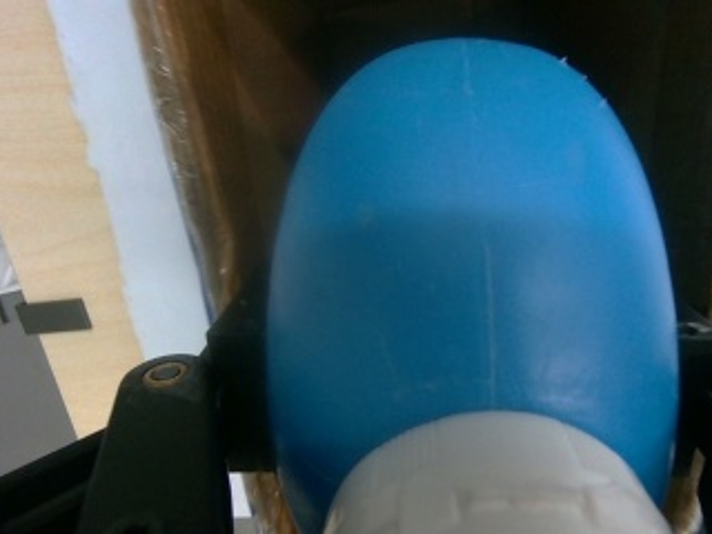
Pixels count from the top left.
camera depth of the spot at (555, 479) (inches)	2.0
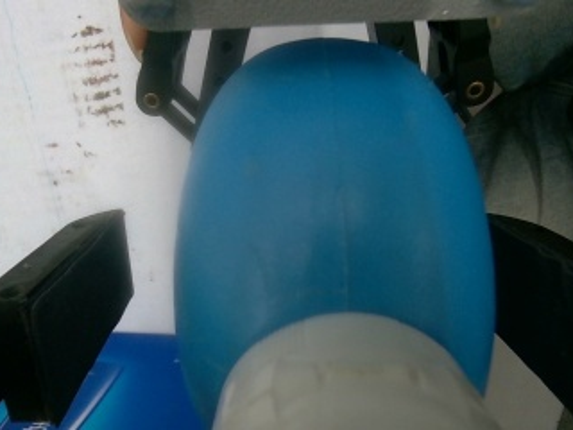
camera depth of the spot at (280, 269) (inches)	2.6
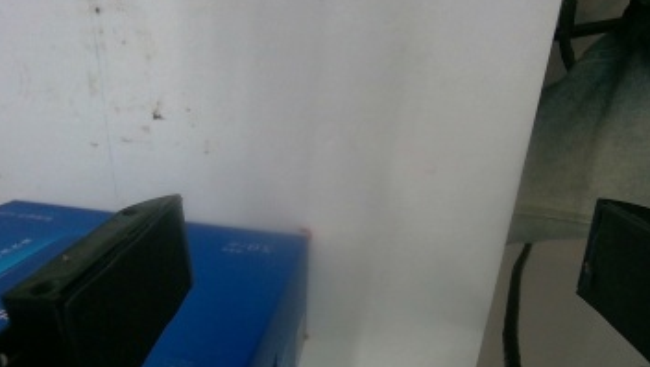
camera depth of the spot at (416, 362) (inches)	12.7
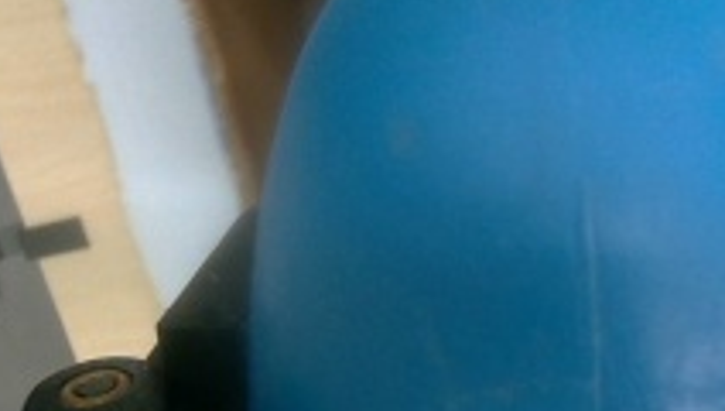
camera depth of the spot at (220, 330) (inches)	3.1
